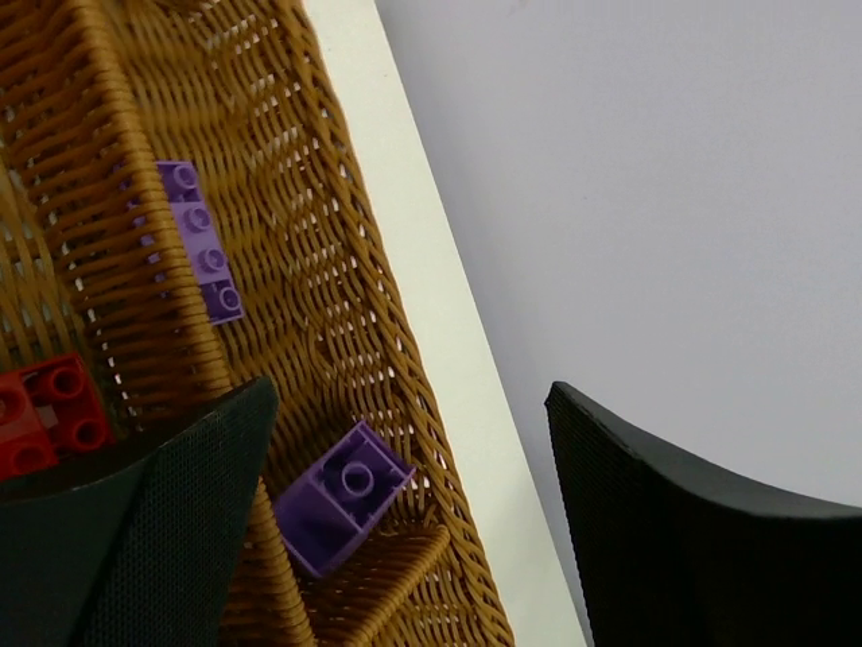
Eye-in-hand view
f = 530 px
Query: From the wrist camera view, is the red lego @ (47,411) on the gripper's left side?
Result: Yes
